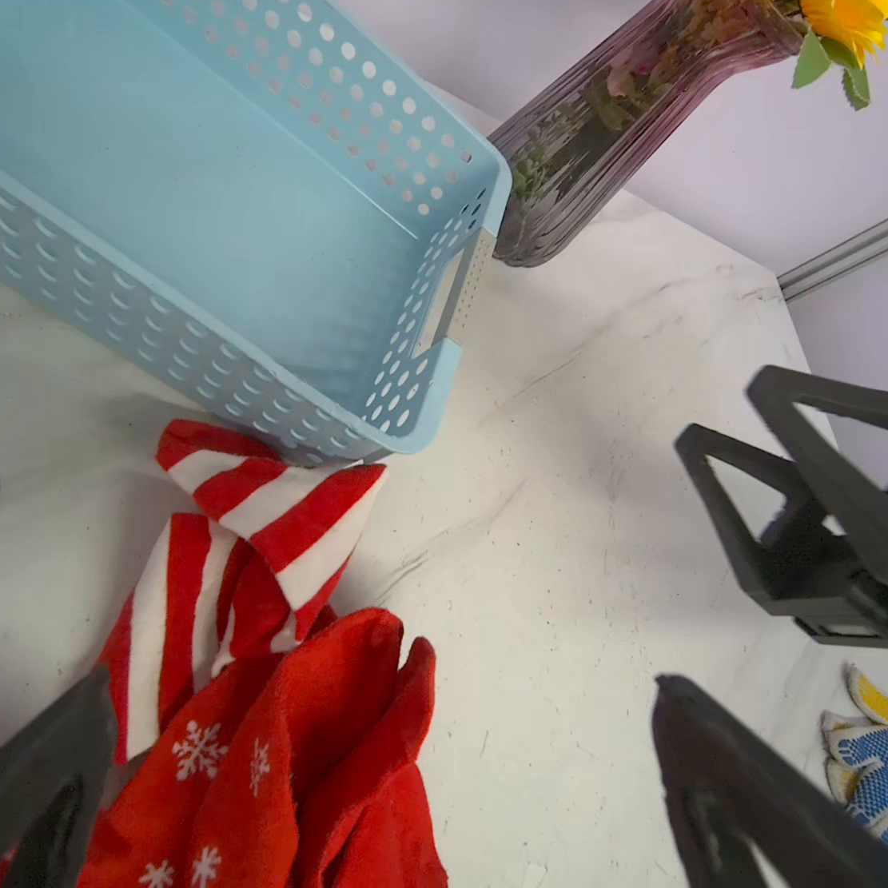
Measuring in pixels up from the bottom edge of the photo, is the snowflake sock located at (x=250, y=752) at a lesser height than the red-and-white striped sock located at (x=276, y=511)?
Yes.

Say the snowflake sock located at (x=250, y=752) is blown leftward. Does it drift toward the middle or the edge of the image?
The edge.

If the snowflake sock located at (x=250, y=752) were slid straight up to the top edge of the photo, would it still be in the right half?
No.

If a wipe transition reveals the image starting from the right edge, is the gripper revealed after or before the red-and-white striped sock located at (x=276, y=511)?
Before.

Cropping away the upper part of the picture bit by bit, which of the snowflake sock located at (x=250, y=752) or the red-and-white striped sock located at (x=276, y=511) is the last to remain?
The snowflake sock.

